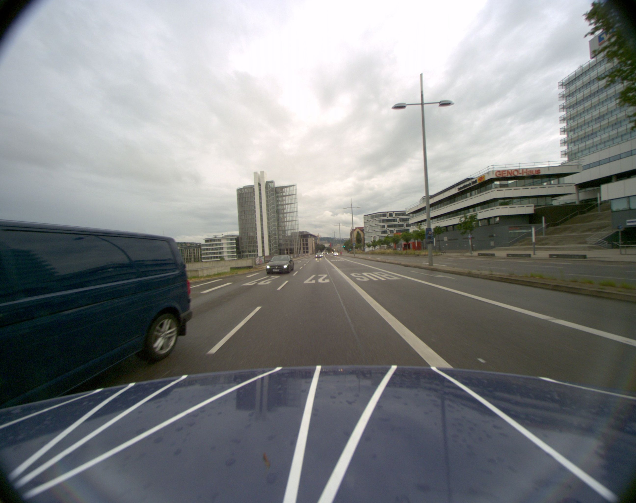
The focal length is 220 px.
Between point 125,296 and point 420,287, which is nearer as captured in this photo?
point 125,296

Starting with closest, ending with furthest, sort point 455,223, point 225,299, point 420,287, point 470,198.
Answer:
point 225,299
point 420,287
point 470,198
point 455,223

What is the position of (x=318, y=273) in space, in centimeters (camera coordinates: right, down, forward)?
(-9, 148, 1705)

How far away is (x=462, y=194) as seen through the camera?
61.1 m

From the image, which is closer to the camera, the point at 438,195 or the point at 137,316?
the point at 137,316

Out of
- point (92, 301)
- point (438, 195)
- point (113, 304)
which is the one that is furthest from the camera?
point (438, 195)

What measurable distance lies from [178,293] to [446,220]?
7886 centimetres

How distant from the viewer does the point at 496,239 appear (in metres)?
50.1

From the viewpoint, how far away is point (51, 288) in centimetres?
209

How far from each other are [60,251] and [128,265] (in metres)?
0.75

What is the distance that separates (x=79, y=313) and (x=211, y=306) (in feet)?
17.4

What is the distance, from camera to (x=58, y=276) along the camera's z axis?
2.18m

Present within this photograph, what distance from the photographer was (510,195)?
48.5m

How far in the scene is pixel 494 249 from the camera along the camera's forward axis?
4729 centimetres

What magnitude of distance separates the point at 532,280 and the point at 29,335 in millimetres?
13559

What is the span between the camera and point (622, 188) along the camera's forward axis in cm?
3080

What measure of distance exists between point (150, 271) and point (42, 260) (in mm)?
1275

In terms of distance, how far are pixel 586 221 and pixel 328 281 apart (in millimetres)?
58020

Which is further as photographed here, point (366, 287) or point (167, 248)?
point (366, 287)

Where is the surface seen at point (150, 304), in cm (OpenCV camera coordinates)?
(-241, 72, 320)

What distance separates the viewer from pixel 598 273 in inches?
466

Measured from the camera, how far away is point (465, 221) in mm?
53472

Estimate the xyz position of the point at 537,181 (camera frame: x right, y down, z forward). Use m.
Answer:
(51.95, -17.18, 53.08)
